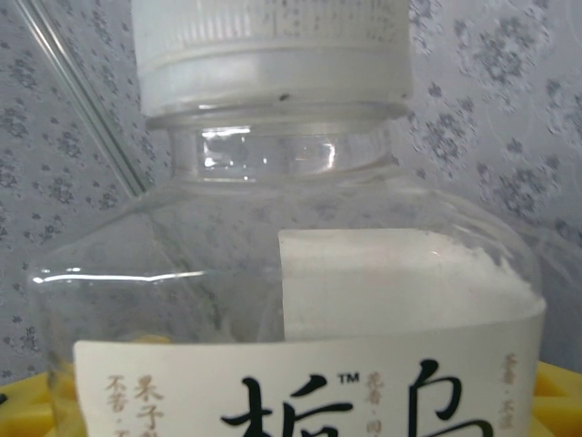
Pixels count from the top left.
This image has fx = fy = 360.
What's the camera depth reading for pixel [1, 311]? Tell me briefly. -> Roughly 57.1 centimeters.
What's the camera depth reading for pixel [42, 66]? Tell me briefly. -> Roughly 61.7 centimeters.
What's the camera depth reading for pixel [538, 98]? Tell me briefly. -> Roughly 28.7 centimeters.
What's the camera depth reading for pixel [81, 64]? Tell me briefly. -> Roughly 63.2 centimeters.
